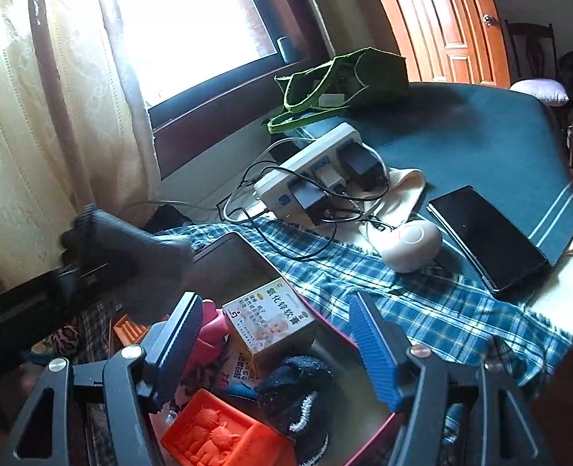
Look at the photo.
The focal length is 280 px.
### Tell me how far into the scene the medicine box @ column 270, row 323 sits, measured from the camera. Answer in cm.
Depth: 16.9 cm.

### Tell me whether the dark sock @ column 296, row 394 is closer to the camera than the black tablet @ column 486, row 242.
yep

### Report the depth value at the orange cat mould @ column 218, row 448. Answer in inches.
Close to 4.6 in.

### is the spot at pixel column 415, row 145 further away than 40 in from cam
nope

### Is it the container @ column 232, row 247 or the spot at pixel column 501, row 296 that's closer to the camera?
Looks like the spot at pixel column 501, row 296.

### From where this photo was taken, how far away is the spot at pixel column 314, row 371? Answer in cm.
About 14.5 cm from the camera.

